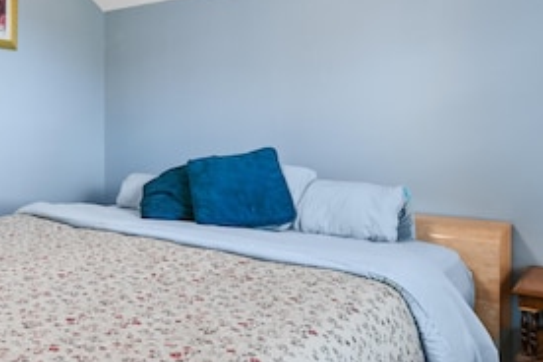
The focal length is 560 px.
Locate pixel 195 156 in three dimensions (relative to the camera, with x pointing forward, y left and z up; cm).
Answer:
(358, 50, 16)

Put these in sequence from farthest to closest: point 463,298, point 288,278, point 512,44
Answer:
point 512,44, point 463,298, point 288,278

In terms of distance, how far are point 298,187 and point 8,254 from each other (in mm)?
1447

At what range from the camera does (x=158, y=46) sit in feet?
12.0

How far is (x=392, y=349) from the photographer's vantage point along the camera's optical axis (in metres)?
1.64

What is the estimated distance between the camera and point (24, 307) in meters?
1.37

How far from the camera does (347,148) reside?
3.15m

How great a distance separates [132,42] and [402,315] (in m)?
2.76

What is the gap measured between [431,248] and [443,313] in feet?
1.94

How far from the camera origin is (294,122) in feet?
10.7

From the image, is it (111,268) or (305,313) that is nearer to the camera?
(305,313)

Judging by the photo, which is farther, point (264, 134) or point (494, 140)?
point (264, 134)

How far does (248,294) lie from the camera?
1.62 metres

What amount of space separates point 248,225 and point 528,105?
133 centimetres

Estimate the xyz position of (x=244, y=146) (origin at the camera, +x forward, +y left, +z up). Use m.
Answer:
(3.42, 0.18, 0.22)

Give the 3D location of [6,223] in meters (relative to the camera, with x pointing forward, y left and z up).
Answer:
(2.50, 1.27, -0.21)

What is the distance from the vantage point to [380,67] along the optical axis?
3.03 metres

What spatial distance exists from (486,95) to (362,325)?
5.45ft

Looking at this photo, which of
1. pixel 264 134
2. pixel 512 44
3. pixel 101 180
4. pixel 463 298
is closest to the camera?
pixel 463 298

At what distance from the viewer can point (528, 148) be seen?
2.78 metres

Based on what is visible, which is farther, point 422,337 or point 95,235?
point 95,235

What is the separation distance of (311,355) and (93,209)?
1.87 metres

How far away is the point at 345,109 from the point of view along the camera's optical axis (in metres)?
3.14
